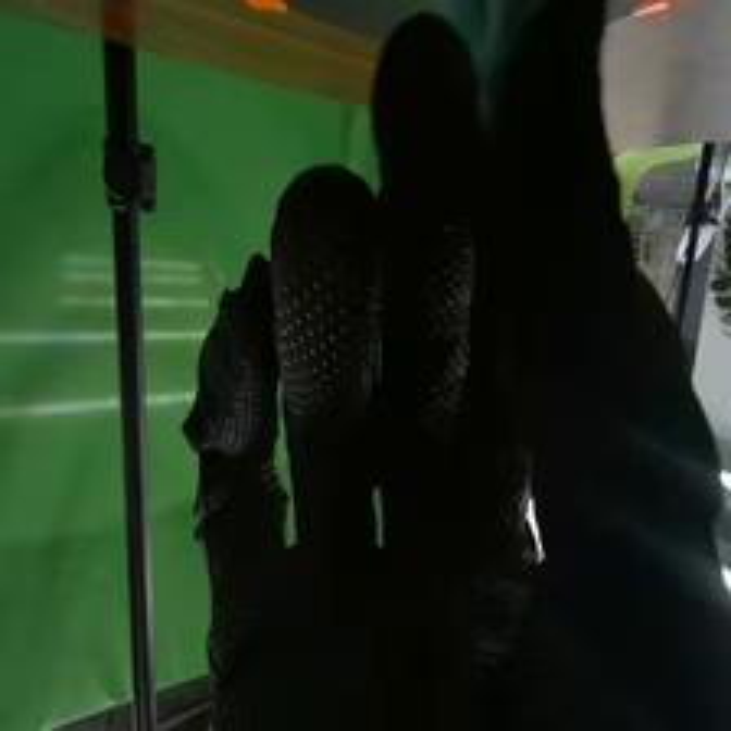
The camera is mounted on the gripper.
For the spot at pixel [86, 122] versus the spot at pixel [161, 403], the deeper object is the spot at pixel [161, 403].
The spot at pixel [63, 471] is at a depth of 1018 millimetres.
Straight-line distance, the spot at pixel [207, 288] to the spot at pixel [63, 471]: 477 millimetres.
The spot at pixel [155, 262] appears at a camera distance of 1040 millimetres.
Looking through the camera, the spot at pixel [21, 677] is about 1021 millimetres away.
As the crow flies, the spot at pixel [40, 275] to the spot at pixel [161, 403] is 336 millimetres.
